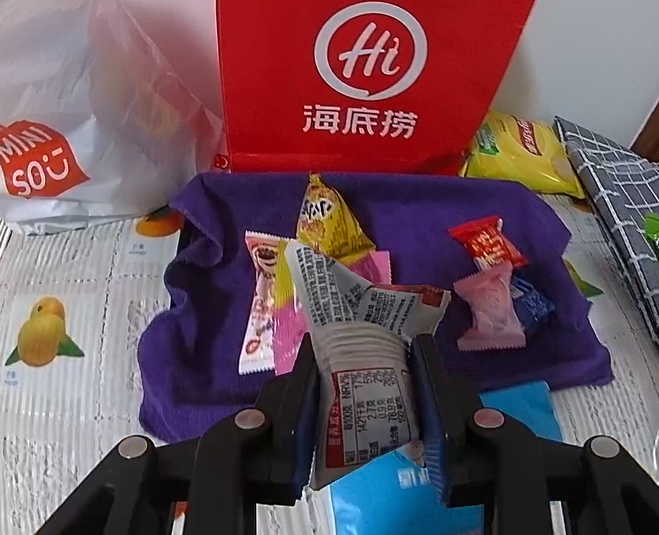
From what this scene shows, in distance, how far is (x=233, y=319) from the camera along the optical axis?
0.963 feet

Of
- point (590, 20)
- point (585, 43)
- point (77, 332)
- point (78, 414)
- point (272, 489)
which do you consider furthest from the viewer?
point (585, 43)

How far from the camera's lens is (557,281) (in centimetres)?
30.6

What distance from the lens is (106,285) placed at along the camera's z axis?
30.0 centimetres

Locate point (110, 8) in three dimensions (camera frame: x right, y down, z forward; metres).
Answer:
(-0.168, -0.186, 0.207)

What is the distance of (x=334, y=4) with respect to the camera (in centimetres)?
22.1

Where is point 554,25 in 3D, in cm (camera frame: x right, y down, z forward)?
(27.0, -29.7, 35.1)

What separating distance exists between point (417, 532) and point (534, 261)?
0.26 m

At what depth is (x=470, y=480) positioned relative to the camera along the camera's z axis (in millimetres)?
63

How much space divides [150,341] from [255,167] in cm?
18.2

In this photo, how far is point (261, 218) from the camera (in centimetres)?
34.8

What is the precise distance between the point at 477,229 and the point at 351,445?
11.82 inches

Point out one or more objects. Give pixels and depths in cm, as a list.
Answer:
- silver-grey snack packet [364,345]: 10.4 cm

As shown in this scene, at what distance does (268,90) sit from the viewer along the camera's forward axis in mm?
279

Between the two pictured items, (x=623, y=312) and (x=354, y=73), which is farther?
(x=623, y=312)

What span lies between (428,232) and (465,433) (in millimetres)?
301

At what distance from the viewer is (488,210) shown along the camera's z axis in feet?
1.21
